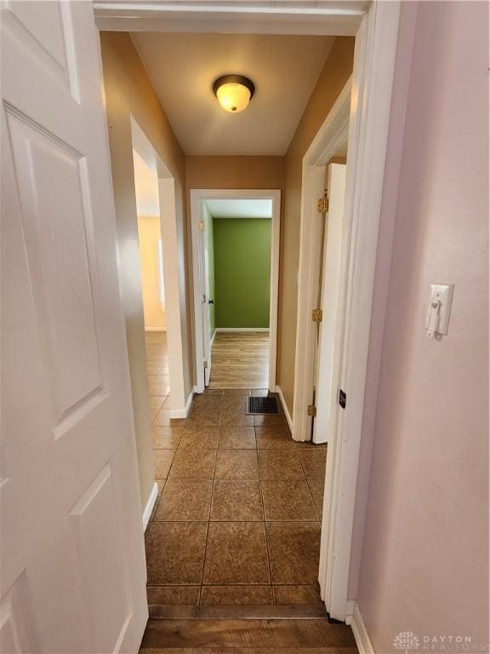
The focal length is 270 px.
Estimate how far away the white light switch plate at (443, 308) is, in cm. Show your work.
Edge pixels: (442, 284), (437, 337)
Actual size ≈ 12.1 cm
Apparent size = √((442 − 437)² + (337 − 284)²) = 53 px
Distance = focal length × actual size ÷ apparent size = 270 × 12.1 ÷ 53 = 61.6 cm
